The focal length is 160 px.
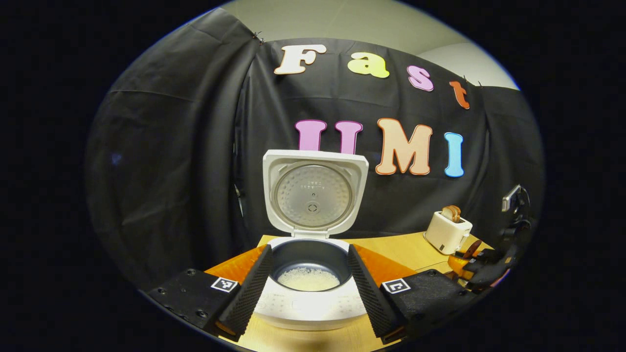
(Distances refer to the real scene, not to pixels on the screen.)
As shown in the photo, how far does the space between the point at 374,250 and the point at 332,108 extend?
732mm

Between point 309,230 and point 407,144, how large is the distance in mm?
627

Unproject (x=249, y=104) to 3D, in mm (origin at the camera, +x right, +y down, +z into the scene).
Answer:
(-284, -378, 592)

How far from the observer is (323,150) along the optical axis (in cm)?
69.5

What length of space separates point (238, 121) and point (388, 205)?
0.855 m

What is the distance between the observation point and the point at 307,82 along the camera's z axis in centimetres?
62.6

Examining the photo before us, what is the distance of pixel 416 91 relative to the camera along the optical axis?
56.8 centimetres

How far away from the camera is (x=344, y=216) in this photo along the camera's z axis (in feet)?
1.251

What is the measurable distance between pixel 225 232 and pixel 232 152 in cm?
41.0

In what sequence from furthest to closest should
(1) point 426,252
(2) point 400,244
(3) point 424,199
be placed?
(3) point 424,199 → (2) point 400,244 → (1) point 426,252

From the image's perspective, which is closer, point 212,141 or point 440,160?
point 212,141

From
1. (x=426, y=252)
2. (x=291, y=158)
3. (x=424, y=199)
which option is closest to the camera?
(x=291, y=158)

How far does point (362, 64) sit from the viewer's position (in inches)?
22.35

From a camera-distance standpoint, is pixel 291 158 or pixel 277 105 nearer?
pixel 291 158

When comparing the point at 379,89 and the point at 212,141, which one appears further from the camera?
the point at 379,89

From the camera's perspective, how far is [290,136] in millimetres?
688

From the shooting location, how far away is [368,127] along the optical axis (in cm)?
64.0

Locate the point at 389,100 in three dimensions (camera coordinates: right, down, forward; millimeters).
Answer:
(370, -424, 599)

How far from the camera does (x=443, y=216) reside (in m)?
0.490

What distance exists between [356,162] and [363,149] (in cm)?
39.4

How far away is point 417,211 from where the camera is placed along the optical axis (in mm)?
706

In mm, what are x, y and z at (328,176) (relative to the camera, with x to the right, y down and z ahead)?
(35, -6, 336)

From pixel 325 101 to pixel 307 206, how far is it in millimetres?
547
